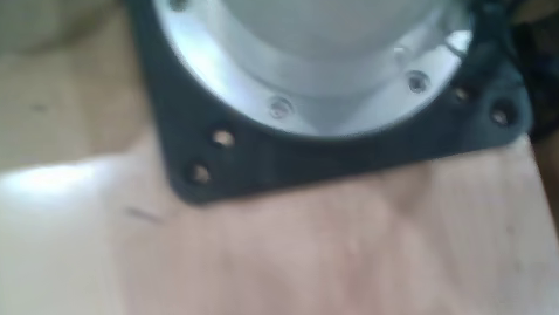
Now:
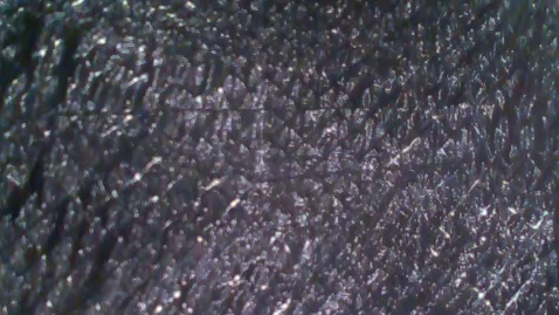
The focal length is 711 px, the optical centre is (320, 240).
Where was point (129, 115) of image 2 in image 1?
out of view
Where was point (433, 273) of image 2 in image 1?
out of view
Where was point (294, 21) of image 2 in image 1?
out of view
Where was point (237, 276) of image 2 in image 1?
out of view
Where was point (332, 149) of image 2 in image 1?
out of view
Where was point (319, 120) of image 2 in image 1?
out of view
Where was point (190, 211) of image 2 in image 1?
out of view
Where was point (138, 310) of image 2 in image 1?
out of view
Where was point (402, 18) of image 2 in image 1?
out of view
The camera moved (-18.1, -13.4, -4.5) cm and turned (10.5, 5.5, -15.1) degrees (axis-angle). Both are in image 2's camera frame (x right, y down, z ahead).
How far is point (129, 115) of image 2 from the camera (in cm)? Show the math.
Same point in image 1: out of view, so can't triangulate
Depth ≈ 22.5 cm
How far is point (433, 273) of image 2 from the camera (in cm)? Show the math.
Same point in image 1: out of view, so can't triangulate
Depth ≈ 23.2 cm
